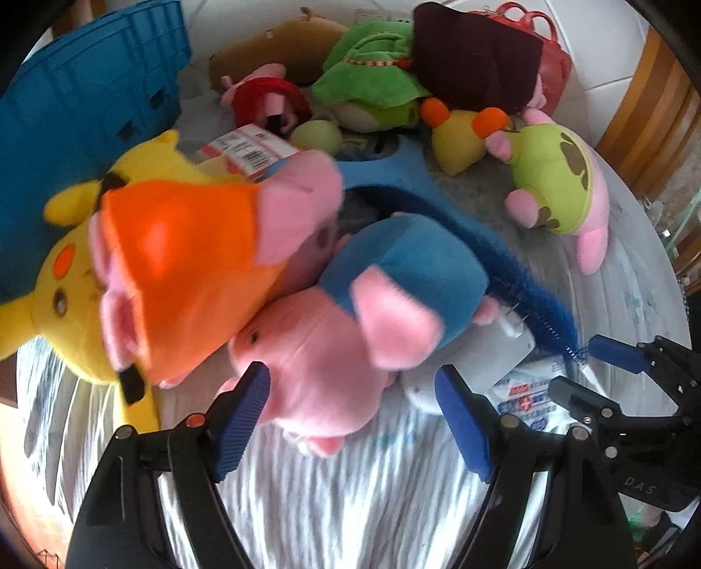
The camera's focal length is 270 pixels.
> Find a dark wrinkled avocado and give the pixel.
Not in this picture
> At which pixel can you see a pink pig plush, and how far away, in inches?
(324, 363), 5.3 inches
